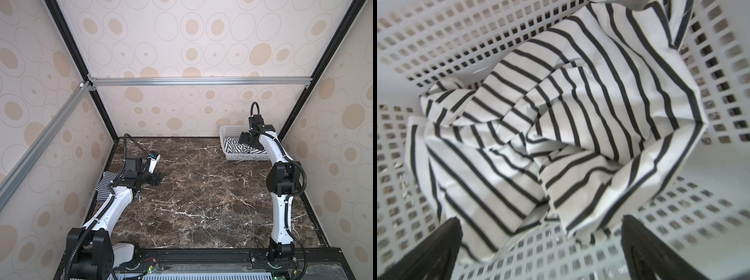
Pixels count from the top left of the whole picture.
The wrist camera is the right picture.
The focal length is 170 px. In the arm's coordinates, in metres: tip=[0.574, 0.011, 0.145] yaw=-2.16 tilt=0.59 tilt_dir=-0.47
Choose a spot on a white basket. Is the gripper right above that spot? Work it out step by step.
White basket: pixel (432, 36)
Where the gripper would land: (545, 204)
Offset right in the picture ~ -0.113 m
Offset up in the picture ~ 0.145 m
Picture right, in the arm's axes = (cos(yaw), sin(yaw)) = (cos(-2.16), sin(-2.16)) = (-0.556, -0.831)
Picture up, in the arm's axes = (-sin(yaw), cos(yaw)) = (0.831, -0.556)
Move = offset right * picture right + offset up * picture up = -0.113 * (-0.556, -0.831) + 0.145 * (0.831, -0.556) = (0.183, 0.013) m
New position = tip + move = (0.574, 0.011) + (0.183, 0.013) = (0.757, 0.024) m
Length of the move = sqrt(0.183**2 + 0.013**2) = 0.183 m
Lined up (within 0.02 m)? 0.183 >= 0.02, so no
